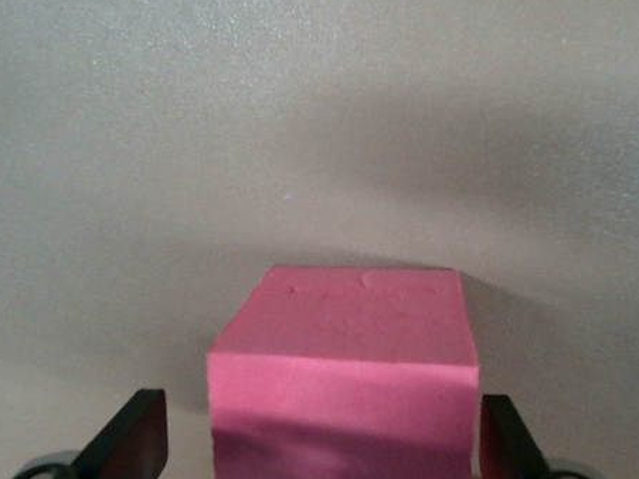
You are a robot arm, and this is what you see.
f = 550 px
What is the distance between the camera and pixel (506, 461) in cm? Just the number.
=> 12.4
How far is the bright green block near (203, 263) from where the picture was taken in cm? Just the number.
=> Bright green block not found.
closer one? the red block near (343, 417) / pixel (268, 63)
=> red block near (343, 417)
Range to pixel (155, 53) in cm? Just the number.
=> 16.7
